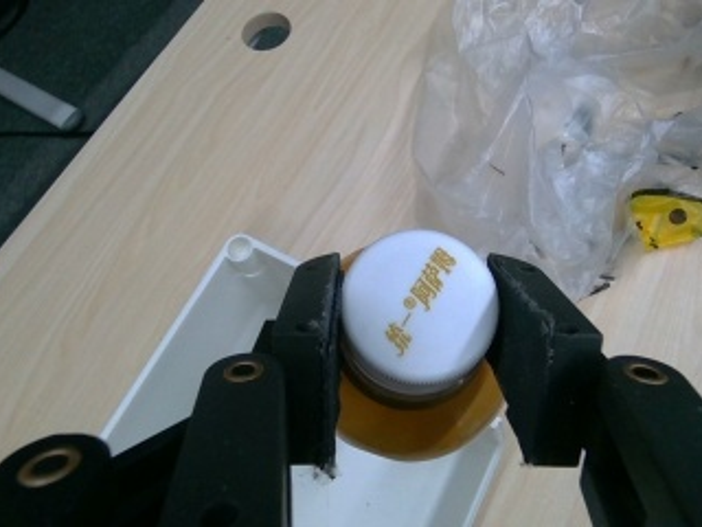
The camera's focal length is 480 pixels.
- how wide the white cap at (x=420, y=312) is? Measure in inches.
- ~1.2 inches
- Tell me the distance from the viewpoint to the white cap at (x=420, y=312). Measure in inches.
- ~3.6 inches
